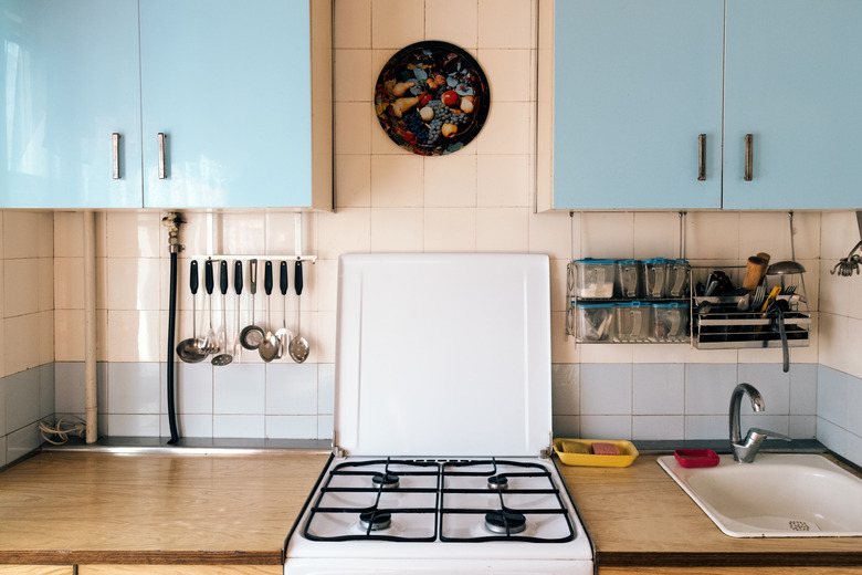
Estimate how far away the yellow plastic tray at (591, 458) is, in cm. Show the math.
Opposite edges: (554, 451), (638, 454)
Actual size: about 25.4 cm
Apparent size = sqrt((638 - 554)^2 + (454 - 451)^2) = 84 px
Focal length: about 600 px
Distance from the camera = focal length * actual size / apparent size = 600 * 25.4 / 84 = 181.4 cm
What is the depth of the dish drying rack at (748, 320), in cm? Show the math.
Opposite edges: (691, 304), (808, 304)
Actual size: about 35.5 cm
Apparent size = 808 - 691 = 117 px
Distance from the camera = focal length * actual size / apparent size = 600 * 35.5 / 117 = 182.1 cm
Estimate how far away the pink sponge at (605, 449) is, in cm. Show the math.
Opposite edges: (592, 448), (619, 449)
Actual size: about 8.5 cm
Apparent size = sqrt((619 - 592)^2 + (449 - 448)^2) = 27 px
Distance from the camera = focal length * actual size / apparent size = 600 * 8.5 / 27 = 188.9 cm
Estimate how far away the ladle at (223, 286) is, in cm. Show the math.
Opposite edges: (227, 262), (218, 366)
Actual size: about 34.4 cm
Apparent size = sqrt((227 - 218)^2 + (366 - 262)^2) = 104 px
Distance from the camera = focal length * actual size / apparent size = 600 * 34.4 / 104 = 198.5 cm
